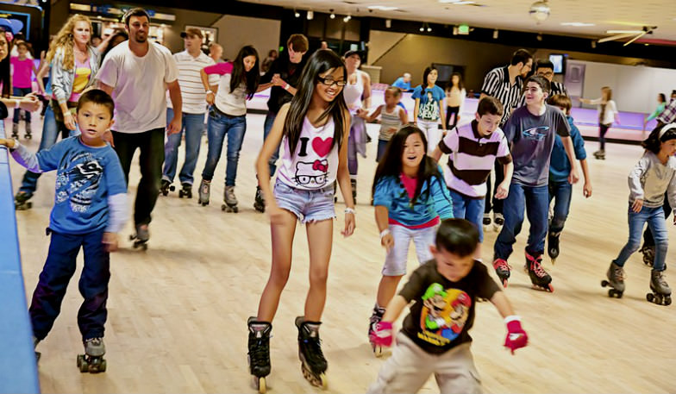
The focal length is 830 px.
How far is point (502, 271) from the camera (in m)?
4.977
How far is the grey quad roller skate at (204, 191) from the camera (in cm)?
688.7
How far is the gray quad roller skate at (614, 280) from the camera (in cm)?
503.9
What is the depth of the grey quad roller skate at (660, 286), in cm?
497.7
